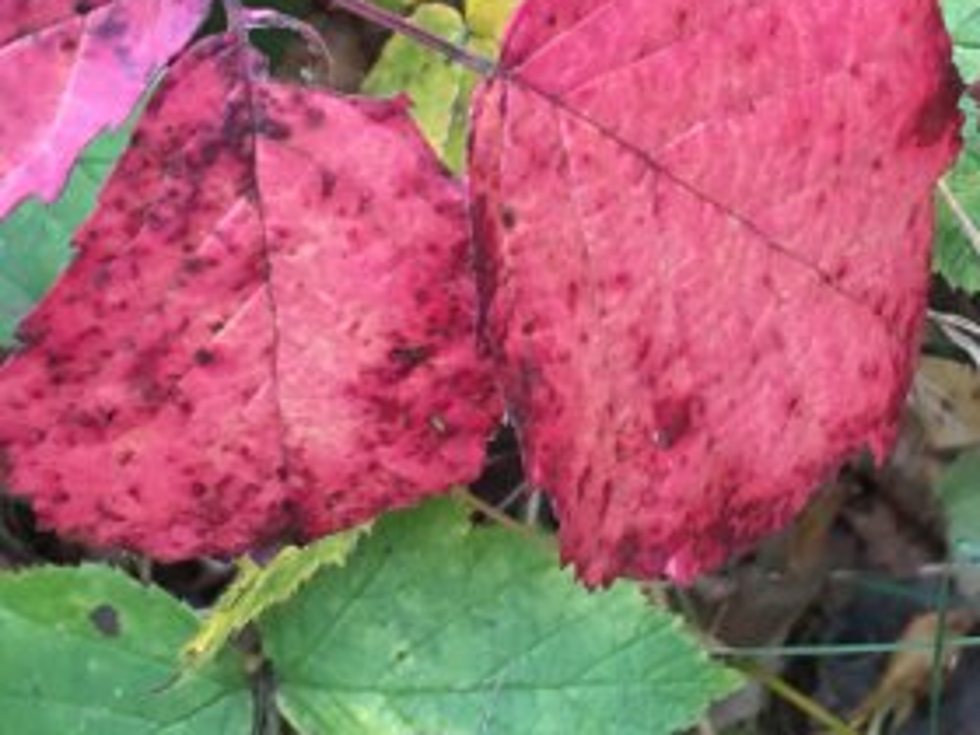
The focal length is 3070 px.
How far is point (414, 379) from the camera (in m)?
0.31
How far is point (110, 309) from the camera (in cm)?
30.3
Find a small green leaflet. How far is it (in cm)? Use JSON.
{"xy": [481, 673], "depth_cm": 37.7}
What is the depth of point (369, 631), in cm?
38.0
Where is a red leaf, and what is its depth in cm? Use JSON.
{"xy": [712, 218], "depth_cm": 30.6}
